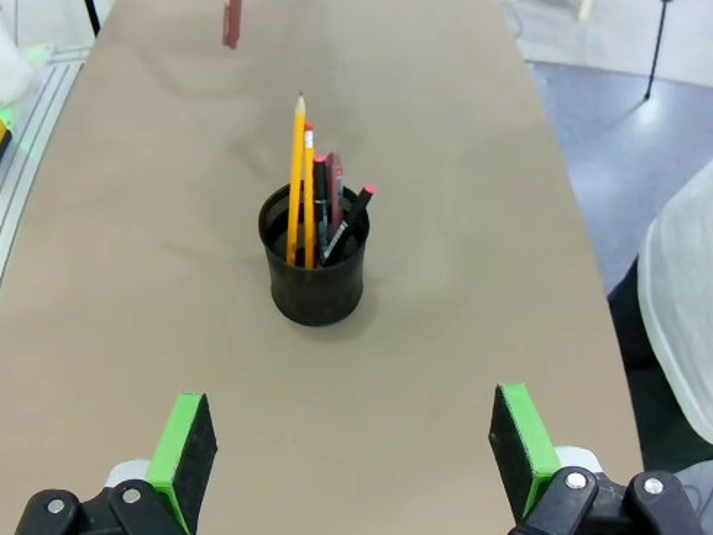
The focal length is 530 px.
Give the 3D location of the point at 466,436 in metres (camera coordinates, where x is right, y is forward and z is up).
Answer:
(0.090, 0.411, -0.137)

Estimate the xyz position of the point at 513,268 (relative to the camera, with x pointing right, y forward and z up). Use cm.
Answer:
(15.0, 49.4, -0.1)

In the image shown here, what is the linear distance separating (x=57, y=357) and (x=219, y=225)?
20.1 centimetres

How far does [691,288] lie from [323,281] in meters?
0.41

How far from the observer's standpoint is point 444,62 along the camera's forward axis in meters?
0.65

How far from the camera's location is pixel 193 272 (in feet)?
1.56

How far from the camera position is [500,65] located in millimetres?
654

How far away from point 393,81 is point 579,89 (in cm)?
183.8

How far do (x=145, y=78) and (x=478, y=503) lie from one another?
60.7 centimetres

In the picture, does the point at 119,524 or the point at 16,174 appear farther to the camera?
the point at 16,174

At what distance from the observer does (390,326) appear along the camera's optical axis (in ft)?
1.50

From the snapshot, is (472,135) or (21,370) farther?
(472,135)

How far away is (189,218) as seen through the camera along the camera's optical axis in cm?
50.6

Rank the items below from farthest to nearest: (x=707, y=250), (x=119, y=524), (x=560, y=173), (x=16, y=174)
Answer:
1. (x=16, y=174)
2. (x=560, y=173)
3. (x=707, y=250)
4. (x=119, y=524)

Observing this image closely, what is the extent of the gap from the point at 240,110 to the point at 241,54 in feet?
0.35

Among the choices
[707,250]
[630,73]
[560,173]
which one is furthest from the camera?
[630,73]

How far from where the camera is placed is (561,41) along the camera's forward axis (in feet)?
7.50

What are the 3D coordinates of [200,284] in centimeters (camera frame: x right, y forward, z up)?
(-14.2, 47.0, -1.6)

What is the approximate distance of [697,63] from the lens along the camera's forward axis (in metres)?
2.31

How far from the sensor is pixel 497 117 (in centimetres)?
59.9

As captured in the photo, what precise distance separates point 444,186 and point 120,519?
0.49 meters

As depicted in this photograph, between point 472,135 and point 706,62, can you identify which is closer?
point 472,135

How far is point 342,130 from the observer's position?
0.57 m
